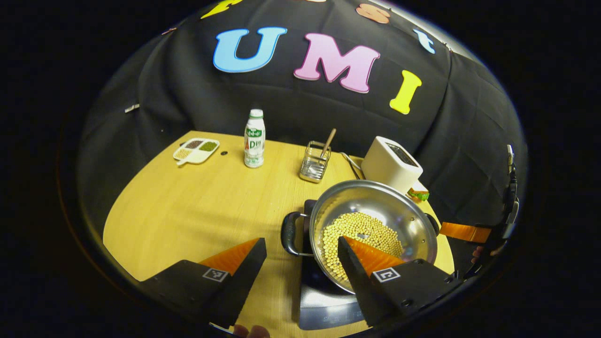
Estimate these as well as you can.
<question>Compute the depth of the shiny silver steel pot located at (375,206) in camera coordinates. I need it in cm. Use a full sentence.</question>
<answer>The z-distance from the camera to the shiny silver steel pot located at (375,206) is 30.8 centimeters.</answer>
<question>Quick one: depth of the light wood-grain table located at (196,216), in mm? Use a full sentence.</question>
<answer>The camera sees the light wood-grain table located at (196,216) at a depth of 281 millimeters.</answer>
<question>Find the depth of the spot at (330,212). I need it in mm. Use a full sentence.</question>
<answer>The camera is separated from the spot at (330,212) by 272 millimeters.</answer>
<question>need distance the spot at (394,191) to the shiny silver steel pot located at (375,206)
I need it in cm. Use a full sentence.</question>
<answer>The distance separating the spot at (394,191) and the shiny silver steel pot located at (375,206) is roughly 5.9 centimeters.</answer>
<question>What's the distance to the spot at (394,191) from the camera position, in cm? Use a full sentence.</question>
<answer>Relative to the camera, the spot at (394,191) sits at a depth of 29.2 centimeters.</answer>
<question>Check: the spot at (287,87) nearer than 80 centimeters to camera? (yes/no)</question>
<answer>Yes.</answer>
